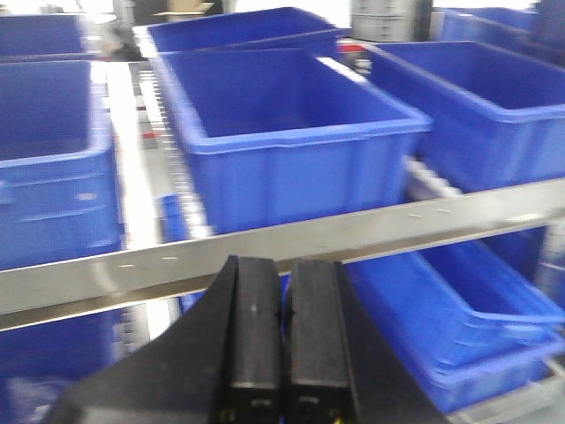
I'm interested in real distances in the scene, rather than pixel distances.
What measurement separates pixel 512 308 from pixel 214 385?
1128 millimetres

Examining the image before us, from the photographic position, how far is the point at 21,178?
1.637 feet

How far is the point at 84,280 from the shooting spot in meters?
0.588

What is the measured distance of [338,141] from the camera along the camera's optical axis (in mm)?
621

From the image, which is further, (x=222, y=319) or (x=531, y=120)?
(x=531, y=120)

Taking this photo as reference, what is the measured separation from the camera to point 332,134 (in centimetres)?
60.4

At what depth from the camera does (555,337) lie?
1.040 m

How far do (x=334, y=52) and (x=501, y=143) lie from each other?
0.485 metres

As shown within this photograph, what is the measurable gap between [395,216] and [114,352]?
2.145 ft

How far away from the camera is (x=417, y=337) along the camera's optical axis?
1.017m

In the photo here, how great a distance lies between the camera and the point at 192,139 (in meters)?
0.567

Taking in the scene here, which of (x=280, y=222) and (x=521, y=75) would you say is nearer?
(x=280, y=222)

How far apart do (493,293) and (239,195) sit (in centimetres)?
76.2

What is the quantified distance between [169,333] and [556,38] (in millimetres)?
1260

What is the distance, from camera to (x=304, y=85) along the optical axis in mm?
1016

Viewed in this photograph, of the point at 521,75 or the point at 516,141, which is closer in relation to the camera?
the point at 516,141

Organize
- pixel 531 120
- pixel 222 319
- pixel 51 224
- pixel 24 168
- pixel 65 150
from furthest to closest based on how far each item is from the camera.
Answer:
pixel 65 150 → pixel 531 120 → pixel 51 224 → pixel 24 168 → pixel 222 319

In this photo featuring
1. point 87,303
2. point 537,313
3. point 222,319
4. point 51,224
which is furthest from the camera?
point 537,313

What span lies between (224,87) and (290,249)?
18.73 inches

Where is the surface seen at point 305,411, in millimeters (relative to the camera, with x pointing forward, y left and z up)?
(79, -6, -39)

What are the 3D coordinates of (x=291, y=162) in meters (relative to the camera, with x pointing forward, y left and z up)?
(0.614, -0.027, 0.042)

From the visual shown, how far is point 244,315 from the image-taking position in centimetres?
9.5

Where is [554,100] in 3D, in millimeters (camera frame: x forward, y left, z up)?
(962, -619, 202)
